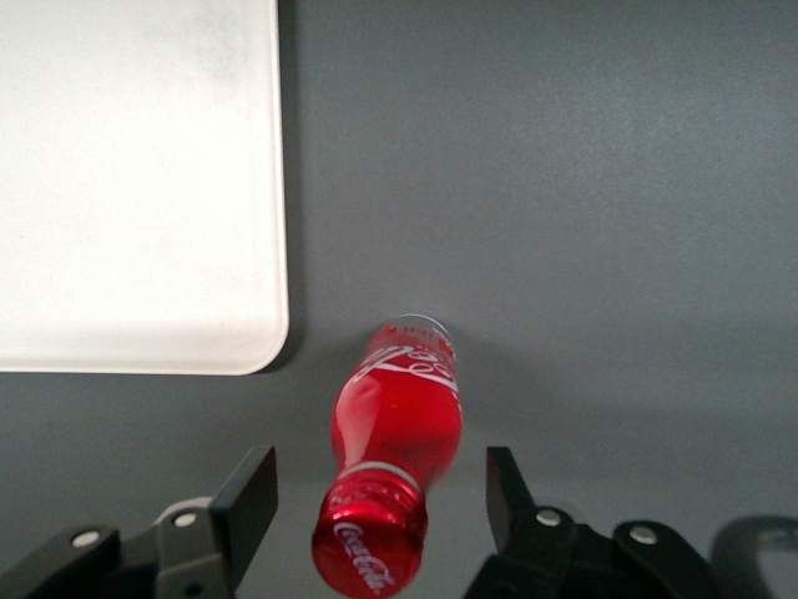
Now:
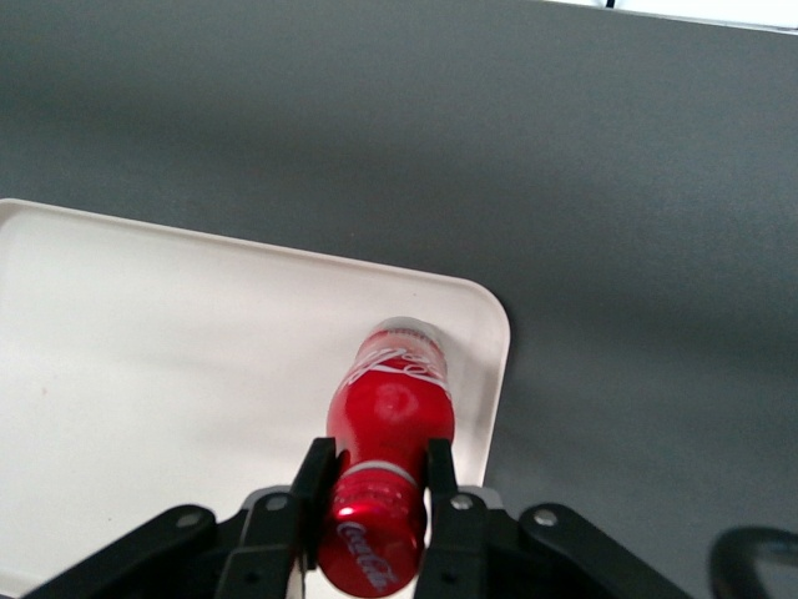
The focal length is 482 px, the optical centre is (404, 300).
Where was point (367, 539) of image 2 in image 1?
moved
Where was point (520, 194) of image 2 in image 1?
out of view
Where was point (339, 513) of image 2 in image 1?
moved
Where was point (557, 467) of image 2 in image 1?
[362, 103]
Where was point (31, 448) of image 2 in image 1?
out of view
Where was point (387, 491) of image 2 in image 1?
moved
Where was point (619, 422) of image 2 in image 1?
[417, 38]
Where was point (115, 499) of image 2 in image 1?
out of view
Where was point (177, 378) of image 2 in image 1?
out of view
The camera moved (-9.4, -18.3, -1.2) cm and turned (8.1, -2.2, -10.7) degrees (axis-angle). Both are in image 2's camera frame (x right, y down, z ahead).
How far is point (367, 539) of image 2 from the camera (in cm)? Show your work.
In image 1: it moved, so can't triangulate
Depth ≈ 11.7 cm
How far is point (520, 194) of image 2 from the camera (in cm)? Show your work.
In image 1: out of view, so can't triangulate
Depth ≈ 31.2 cm
